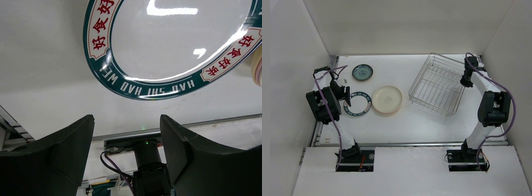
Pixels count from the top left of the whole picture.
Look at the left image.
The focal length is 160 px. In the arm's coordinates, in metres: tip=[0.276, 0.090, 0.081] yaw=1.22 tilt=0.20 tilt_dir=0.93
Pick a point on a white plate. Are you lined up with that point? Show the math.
White plate: pixel (176, 40)
Spot straight below the gripper: (118, 80)
Gap right in the image ≈ 0.067 m
Gap up in the image ≈ 0.030 m
Image right, in the arm's axes = (cos(yaw), sin(yaw)) = (cos(1.22), sin(1.22)) = (0.344, 0.939)
Image up, in the arm's axes = (-sin(yaw), cos(yaw)) = (-0.939, 0.344)
Move = gap right × image right + gap up × image up = 0.067 × (0.344, 0.939) + 0.030 × (-0.939, 0.344) = (-0.005, 0.073) m
Target = tip + move = (0.276, 0.090) + (-0.005, 0.073) = (0.271, 0.163) m
Distance to move = √((-0.005)² + 0.073²) = 0.073 m
Lined up (within 0.02 m)? 0.073 ≥ 0.02, so no
